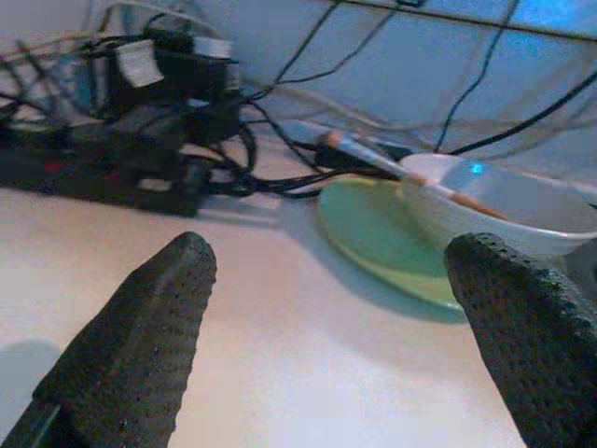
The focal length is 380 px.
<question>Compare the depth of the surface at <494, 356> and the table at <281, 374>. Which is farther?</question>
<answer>table at <281, 374></answer>
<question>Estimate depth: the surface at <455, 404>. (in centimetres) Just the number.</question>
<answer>19.5</answer>
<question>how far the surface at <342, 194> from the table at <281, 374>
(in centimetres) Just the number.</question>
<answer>21.4</answer>
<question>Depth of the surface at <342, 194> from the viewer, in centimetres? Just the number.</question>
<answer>37.5</answer>
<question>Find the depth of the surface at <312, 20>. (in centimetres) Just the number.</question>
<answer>47.9</answer>
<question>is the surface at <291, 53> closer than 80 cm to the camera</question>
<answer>yes</answer>
